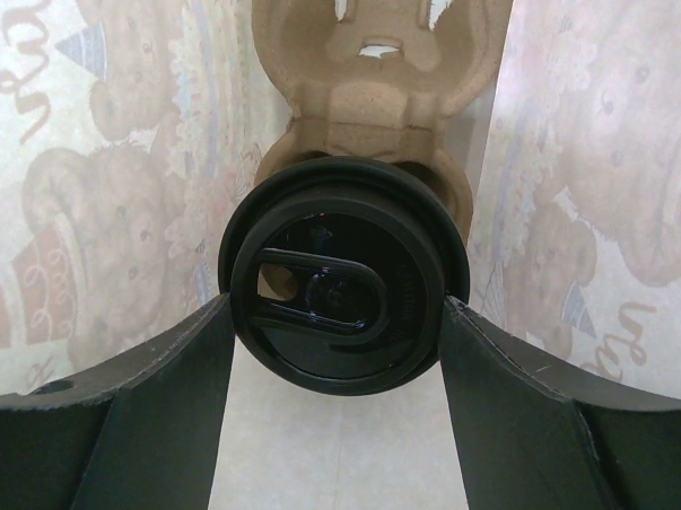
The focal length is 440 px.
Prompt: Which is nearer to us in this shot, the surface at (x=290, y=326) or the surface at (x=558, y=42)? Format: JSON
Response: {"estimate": "surface at (x=290, y=326)"}

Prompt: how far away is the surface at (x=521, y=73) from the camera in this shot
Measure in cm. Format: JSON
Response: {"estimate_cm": 21.6}

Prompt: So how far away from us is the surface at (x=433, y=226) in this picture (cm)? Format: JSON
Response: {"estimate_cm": 15.0}

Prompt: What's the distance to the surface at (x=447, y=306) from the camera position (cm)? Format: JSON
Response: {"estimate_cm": 13.4}

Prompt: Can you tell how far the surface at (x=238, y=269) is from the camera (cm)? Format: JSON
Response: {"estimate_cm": 15.1}

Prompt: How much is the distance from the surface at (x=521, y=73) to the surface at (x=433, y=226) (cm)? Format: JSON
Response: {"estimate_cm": 11.8}

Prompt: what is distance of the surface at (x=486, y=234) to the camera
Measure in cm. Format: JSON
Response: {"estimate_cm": 25.5}

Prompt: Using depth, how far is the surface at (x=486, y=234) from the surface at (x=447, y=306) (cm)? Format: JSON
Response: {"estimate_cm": 13.4}

